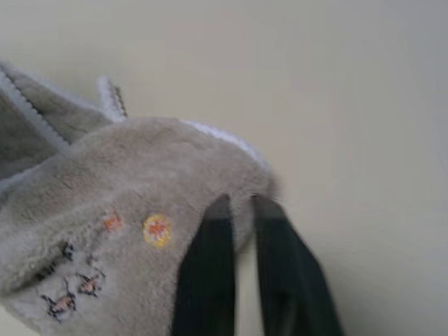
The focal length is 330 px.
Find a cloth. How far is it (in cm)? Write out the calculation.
Position in the image: (78, 249)
Edge pixels: (39, 332), (130, 119)
Size in pixels = √((130 - 39)² + (332 - 119)²) = 232 px
Physical size ≈ 12.6 cm
Distance = focal length × physical size / size in pixels = 330 × 12.6 / 232 = 17.9 cm
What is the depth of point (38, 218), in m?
0.180
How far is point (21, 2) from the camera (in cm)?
28.2
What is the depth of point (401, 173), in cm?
21.4
